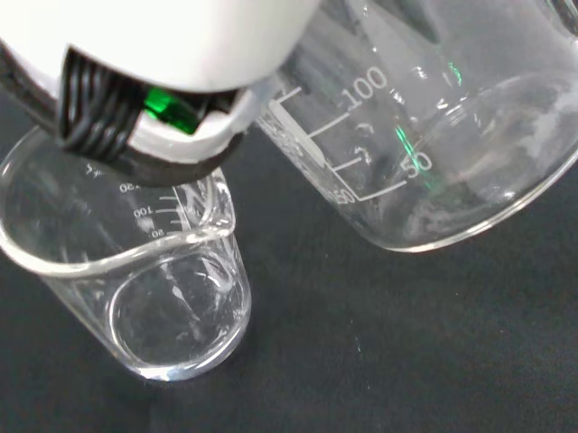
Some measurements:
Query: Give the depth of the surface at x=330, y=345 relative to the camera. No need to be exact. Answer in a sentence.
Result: The range from the camera to the surface at x=330, y=345 is 0.24 meters.
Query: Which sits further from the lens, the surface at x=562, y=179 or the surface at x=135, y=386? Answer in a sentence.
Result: Measured from the camera, the farther of the surface at x=135, y=386 and the surface at x=562, y=179 is the surface at x=562, y=179.
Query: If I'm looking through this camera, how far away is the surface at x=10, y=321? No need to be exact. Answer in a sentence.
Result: The surface at x=10, y=321 has a depth from the camera of 0.25 meters.
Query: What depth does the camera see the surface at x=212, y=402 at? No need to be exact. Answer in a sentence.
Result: Measured from the camera, the surface at x=212, y=402 is 0.23 meters away.
